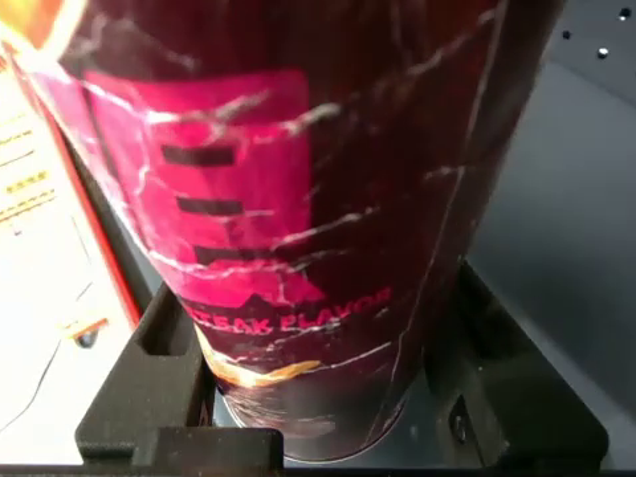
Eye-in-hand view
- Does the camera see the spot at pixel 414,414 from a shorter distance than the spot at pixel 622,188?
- Yep
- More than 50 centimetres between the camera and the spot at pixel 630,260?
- Nope
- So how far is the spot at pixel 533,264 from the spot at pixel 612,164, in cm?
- The straight-line distance between the spot at pixel 533,264 and the spot at pixel 612,164 is 9.0 centimetres.
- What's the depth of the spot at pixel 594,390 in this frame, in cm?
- The spot at pixel 594,390 lies at roughly 19.5 centimetres from the camera.
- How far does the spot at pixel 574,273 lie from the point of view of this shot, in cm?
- The scene depth at the spot at pixel 574,273 is 22.8 centimetres.
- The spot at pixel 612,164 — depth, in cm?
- Relative to the camera, the spot at pixel 612,164 sits at a depth of 26.5 centimetres.
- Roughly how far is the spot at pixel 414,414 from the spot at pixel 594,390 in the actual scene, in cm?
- The spot at pixel 594,390 lies at a distance from the spot at pixel 414,414 of about 7.9 centimetres.
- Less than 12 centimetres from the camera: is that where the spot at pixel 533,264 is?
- Nope
